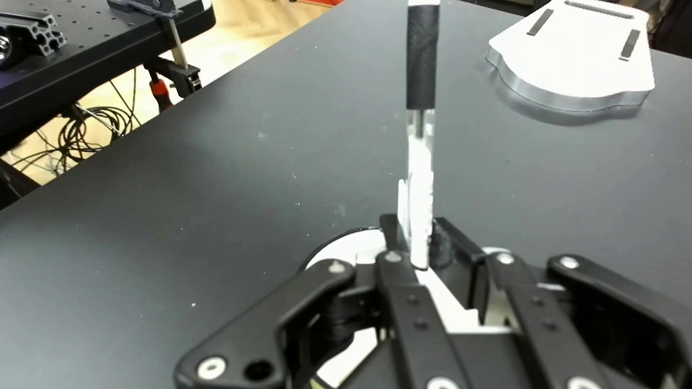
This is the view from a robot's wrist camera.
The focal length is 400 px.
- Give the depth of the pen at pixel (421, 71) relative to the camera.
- 133 millimetres or so.
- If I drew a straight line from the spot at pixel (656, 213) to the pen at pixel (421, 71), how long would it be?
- Roughly 330 millimetres.
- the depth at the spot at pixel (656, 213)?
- Close to 347 millimetres.
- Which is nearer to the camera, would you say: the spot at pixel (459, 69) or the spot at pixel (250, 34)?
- The spot at pixel (459, 69), by the look of it.
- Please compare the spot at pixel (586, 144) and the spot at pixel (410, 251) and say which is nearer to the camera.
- It's the spot at pixel (410, 251).
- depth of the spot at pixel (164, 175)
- It's about 377 millimetres away.
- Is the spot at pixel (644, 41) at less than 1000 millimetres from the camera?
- yes
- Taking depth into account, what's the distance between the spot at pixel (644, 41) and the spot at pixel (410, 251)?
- About 557 millimetres, straight-line.
